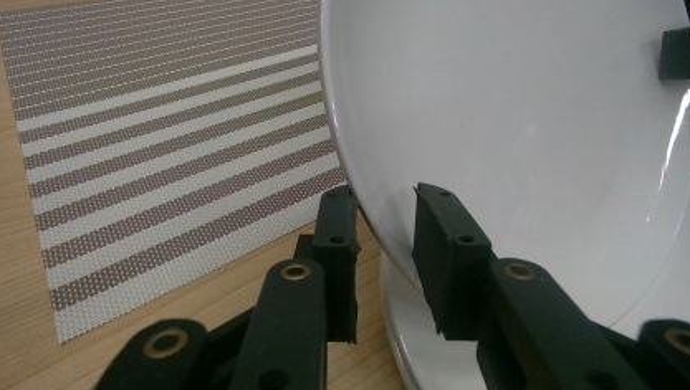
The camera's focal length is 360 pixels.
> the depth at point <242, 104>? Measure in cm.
The depth is 23.7 centimetres.
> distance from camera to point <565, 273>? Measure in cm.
13.0 centimetres from the camera.
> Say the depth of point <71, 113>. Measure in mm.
The depth is 219 millimetres.
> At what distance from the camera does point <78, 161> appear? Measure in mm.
Roughly 196 millimetres from the viewpoint.
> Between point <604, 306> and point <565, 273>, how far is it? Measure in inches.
roughly 0.7 inches
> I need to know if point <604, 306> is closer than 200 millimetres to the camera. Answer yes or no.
yes
